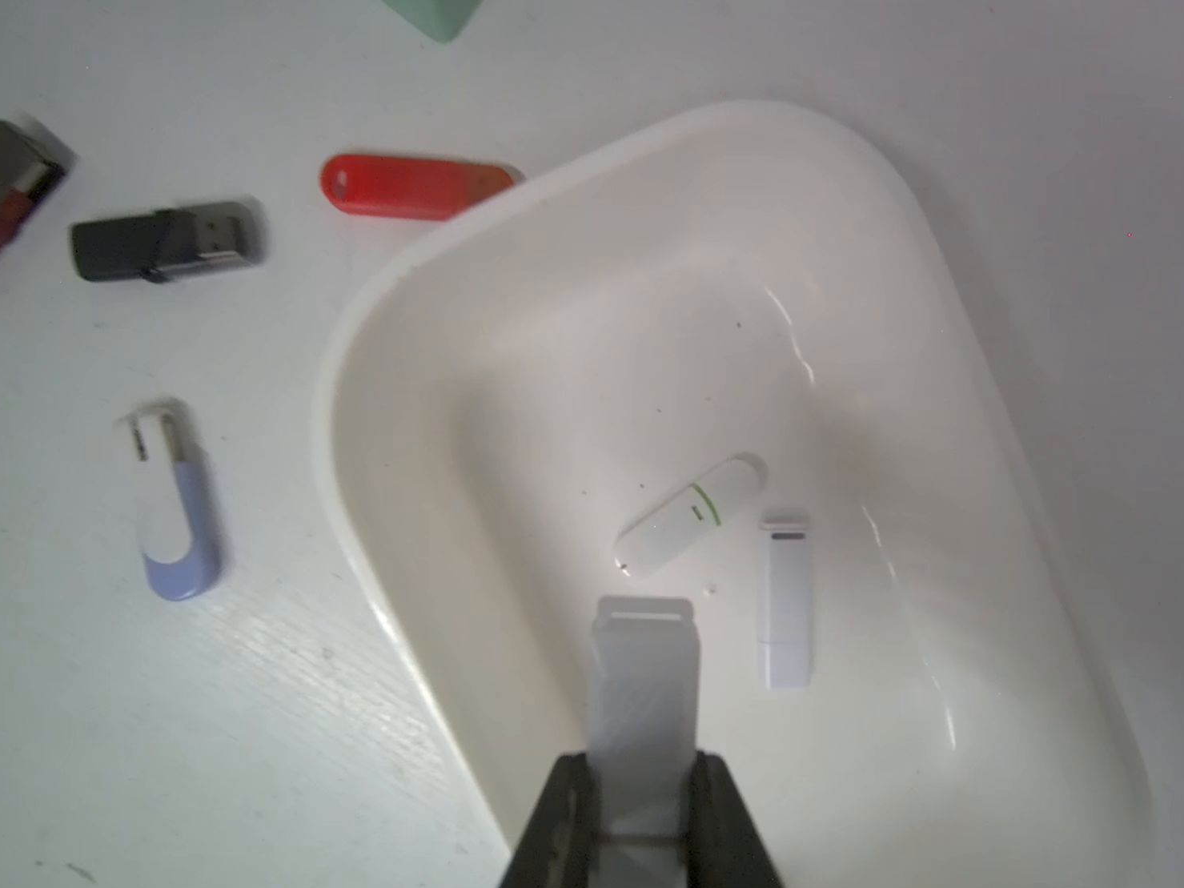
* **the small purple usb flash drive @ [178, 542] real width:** 2.3 cm
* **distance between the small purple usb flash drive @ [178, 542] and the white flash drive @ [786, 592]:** 21.5 cm
